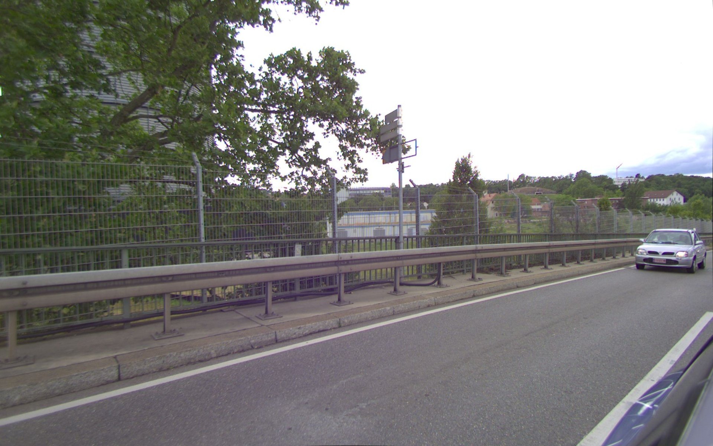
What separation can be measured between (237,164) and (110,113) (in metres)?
2.66

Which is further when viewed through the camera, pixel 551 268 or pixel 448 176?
pixel 448 176

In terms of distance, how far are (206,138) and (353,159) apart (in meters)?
3.67

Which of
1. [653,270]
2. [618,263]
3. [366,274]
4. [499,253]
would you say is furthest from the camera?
[618,263]

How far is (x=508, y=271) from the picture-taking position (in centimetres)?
997

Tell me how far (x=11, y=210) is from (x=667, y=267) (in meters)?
17.7

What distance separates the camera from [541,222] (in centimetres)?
1296

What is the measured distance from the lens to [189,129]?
23.9 feet

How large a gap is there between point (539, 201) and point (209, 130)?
10.8 m

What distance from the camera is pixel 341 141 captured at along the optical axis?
482 inches

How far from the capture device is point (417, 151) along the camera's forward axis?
731cm

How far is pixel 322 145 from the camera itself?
359 inches

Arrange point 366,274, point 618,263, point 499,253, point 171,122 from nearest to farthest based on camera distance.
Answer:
1. point 366,274
2. point 171,122
3. point 499,253
4. point 618,263

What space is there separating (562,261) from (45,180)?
45.5ft

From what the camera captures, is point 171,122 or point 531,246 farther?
point 531,246

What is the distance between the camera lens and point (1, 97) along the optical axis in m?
5.06

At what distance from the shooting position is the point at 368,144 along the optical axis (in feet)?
33.0

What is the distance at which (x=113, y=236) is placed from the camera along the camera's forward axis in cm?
517

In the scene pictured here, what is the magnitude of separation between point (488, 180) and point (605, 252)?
7467 millimetres

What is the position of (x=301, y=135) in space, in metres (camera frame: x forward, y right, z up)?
(9.41, -1.28, 2.03)

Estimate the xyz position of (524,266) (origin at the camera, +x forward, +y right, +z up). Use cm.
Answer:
(1096, 515, -136)

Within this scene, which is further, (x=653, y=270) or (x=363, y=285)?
(x=363, y=285)

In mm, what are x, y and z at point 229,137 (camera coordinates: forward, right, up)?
(7705, -2557, 1628)
